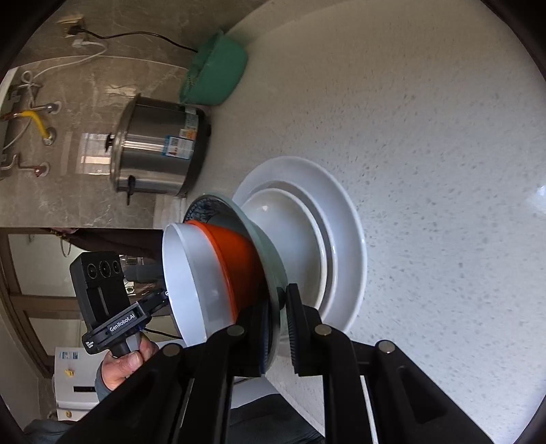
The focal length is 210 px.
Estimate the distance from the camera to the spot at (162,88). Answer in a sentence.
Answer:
The distance from the camera to the spot at (162,88) is 47.7 cm.
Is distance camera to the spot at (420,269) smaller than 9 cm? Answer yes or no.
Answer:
No.
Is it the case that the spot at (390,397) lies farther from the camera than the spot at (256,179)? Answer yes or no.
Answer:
No.
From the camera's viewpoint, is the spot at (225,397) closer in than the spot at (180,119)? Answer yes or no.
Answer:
Yes.
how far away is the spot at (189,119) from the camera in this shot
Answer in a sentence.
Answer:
The spot at (189,119) lies at roughly 37.5 cm from the camera.
